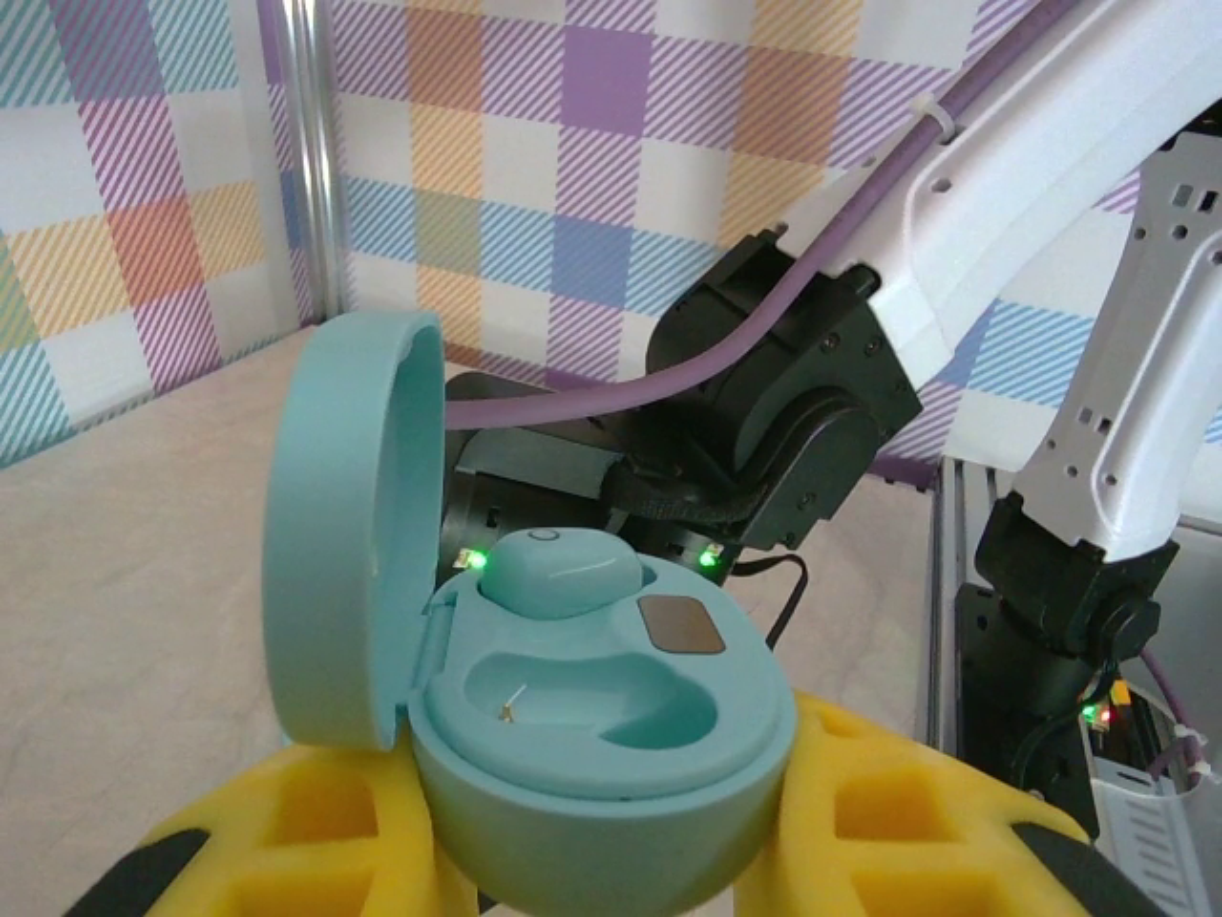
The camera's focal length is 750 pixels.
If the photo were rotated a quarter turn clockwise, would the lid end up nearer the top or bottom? top
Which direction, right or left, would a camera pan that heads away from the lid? right
